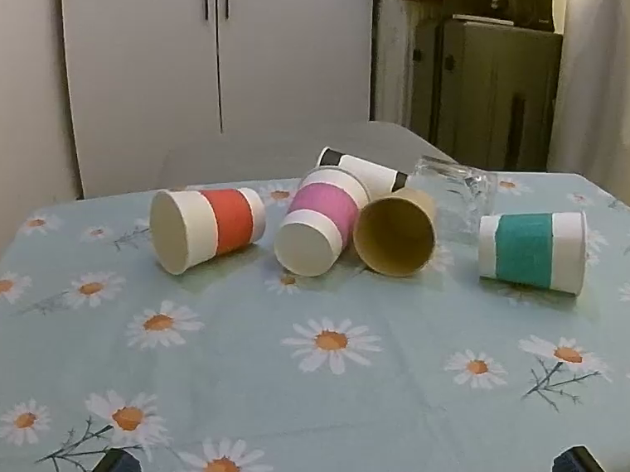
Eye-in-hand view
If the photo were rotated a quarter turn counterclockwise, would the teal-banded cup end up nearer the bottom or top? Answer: Top
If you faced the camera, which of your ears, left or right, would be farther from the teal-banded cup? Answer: Right
